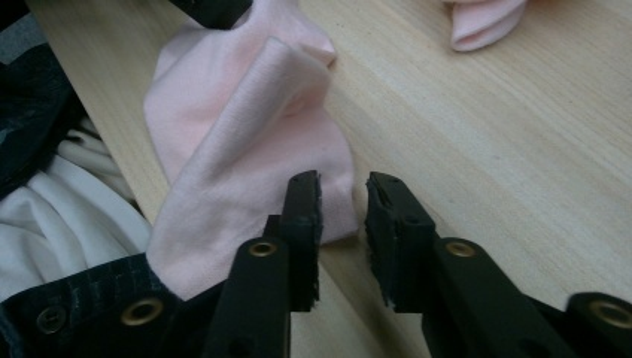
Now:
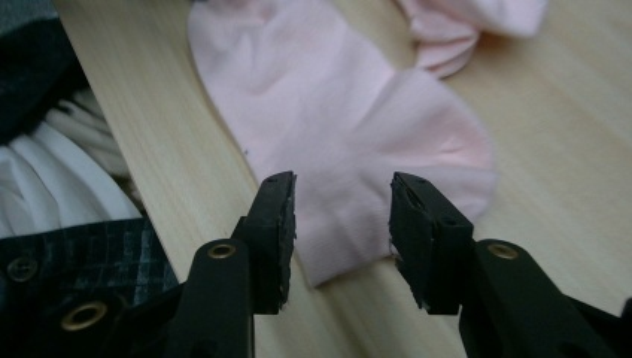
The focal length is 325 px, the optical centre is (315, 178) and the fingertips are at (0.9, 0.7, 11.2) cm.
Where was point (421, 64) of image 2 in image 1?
[459, 33]
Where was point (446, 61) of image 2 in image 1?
[493, 24]
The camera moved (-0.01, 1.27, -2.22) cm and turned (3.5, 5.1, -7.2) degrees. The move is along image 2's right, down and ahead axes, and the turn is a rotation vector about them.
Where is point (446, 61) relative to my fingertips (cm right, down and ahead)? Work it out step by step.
In image 1: (493, 24)
Lens distortion: small
With the camera's turn undone = (493, 24) rotated by (-3.5, -5.1, 7.2) degrees = (469, 74)
Disparity in x = 469 - 446 = 23 px
Pixels from centre = 469 - 315 = 154 px
Depth = (focal length · move right - pixels from centre · move ahead) / disparity = (325 · (-0.01) - 154 · (-2.22)) / 23 = (-3.25 - (-341.88)) / 23 = 338.63 / 23 = 14.7 cm
Right of the camera = (x - centre x) · depth / focal length = (446 - 315) · 14.7 / 325 = 5.9 cm
Down from the camera = (y - centre y) · depth / focal length = (61 - 178) · 14.7 / 325 = -5.3 cm
Offset = (right, down, depth) - fingertips = (5.9, -5.3, 14.7) - (0.9, 0.7, 11.2) = (5.0, -6.0, 3.5) cm
Between the fingers? no
